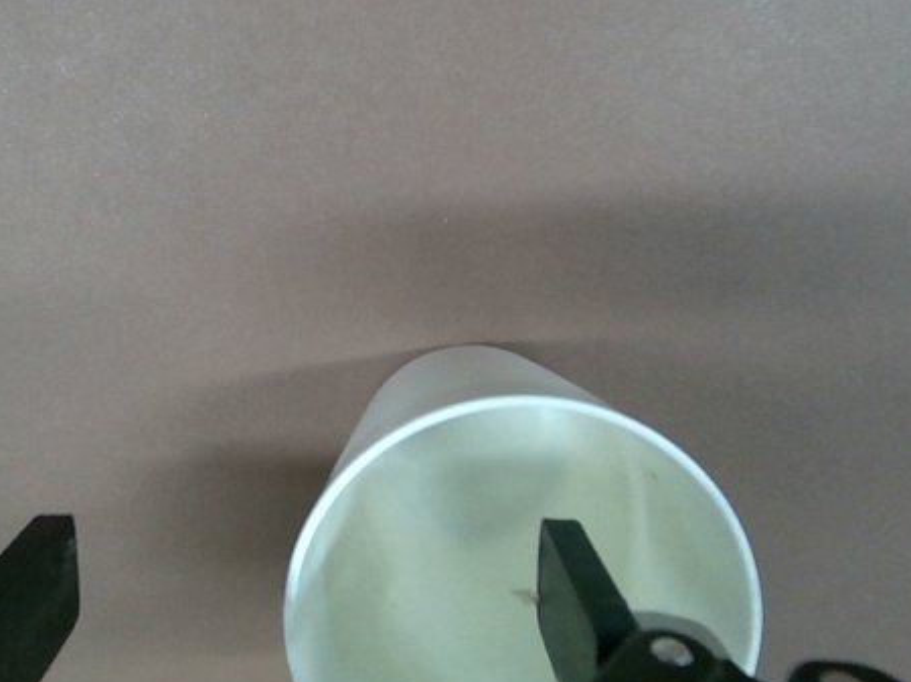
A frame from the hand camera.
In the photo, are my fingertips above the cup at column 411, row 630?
yes

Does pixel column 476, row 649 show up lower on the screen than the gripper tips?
yes

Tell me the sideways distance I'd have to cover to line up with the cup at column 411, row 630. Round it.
right by 2 centimetres

